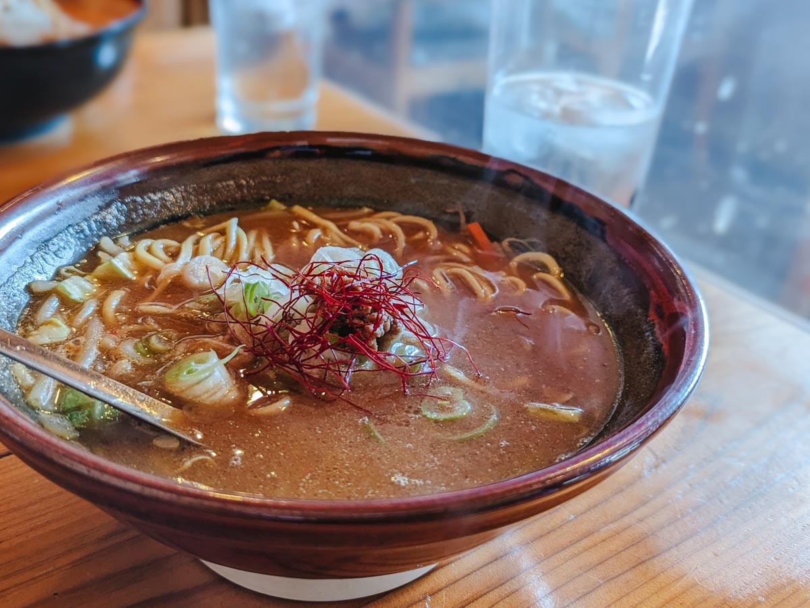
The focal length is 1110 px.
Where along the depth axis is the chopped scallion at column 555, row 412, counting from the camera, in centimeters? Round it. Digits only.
30
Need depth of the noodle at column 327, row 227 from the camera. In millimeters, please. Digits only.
373
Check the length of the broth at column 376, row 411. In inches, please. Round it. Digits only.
6
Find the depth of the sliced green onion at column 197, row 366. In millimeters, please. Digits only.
292
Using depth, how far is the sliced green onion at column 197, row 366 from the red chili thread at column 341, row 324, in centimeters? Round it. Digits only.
5
